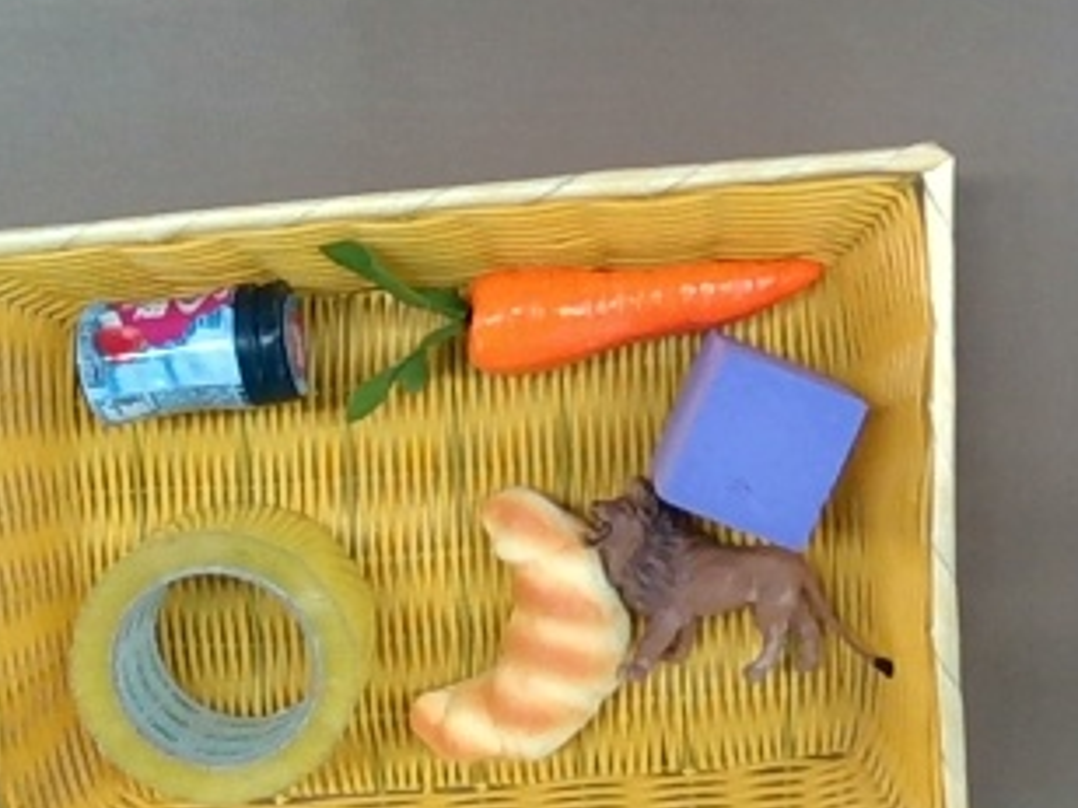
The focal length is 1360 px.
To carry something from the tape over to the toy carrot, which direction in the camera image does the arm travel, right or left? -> right
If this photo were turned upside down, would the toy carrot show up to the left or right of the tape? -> left
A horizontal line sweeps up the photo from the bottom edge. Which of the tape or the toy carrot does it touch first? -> the tape
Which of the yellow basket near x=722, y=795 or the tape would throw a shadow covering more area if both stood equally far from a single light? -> the yellow basket
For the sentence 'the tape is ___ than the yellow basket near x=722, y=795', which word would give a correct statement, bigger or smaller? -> smaller
